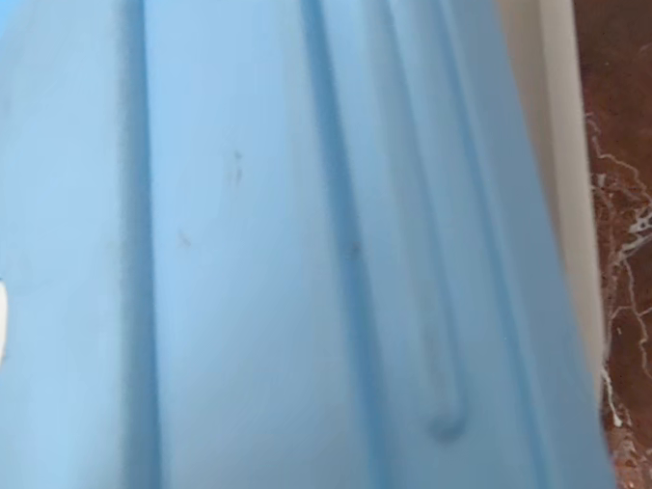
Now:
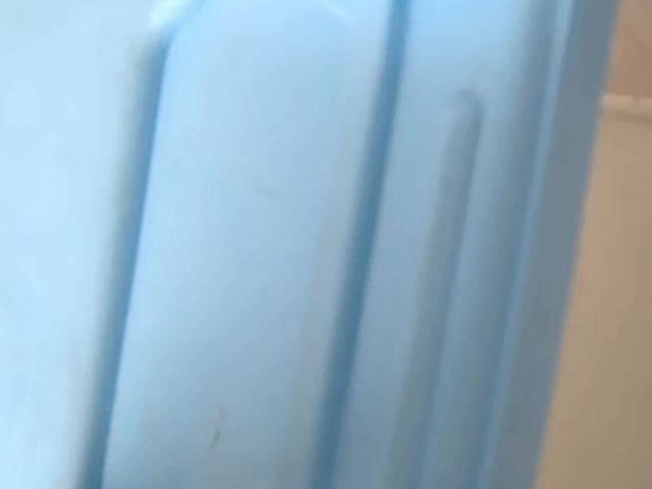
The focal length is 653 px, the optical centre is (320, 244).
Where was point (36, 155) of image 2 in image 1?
moved
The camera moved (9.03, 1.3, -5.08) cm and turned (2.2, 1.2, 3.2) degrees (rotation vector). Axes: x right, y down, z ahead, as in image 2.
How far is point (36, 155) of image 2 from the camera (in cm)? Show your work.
In image 1: it moved, so can't triangulate
Depth: about 10.9 cm
